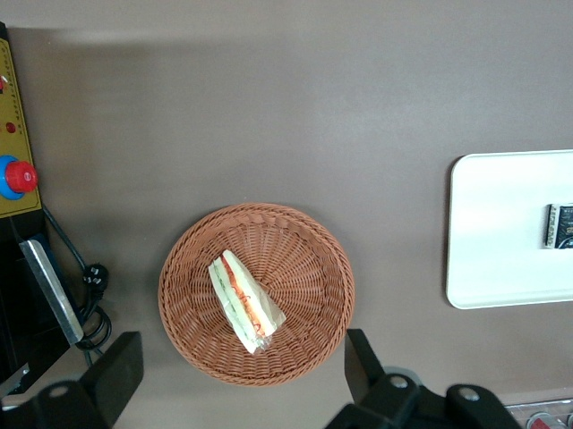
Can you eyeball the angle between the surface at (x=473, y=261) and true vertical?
89 degrees.
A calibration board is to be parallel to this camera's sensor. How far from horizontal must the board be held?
11 degrees.
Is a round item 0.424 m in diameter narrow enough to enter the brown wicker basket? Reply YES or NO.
NO.
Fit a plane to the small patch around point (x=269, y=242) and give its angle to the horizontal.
4 degrees.
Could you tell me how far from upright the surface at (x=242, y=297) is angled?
49 degrees.
